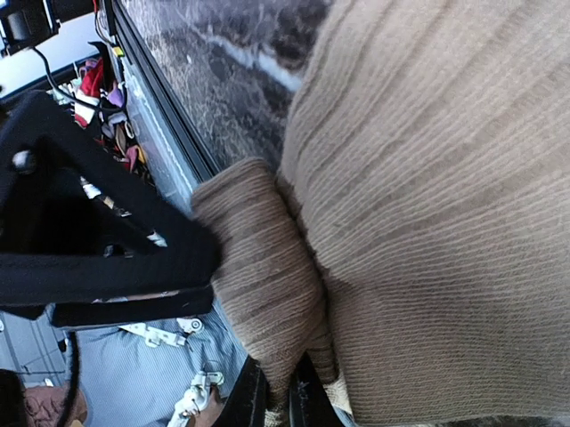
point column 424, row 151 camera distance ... 4.2 cm.
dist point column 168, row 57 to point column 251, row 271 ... 12.6 cm.
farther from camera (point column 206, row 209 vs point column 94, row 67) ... Point column 94, row 67.
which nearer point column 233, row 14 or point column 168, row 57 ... Point column 233, row 14.
